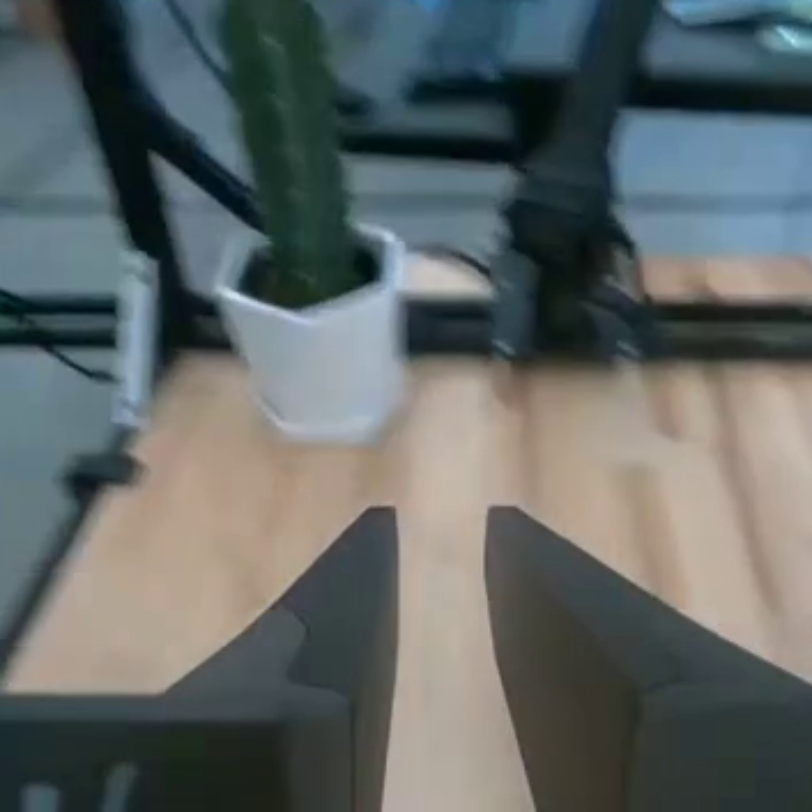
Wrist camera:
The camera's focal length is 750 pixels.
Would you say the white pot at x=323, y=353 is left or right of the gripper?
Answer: Left
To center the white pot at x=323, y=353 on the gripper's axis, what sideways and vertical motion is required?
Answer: Left: 53 mm and down: 101 mm
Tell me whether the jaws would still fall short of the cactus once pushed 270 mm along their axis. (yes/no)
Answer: Yes
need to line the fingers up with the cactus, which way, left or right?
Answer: Left
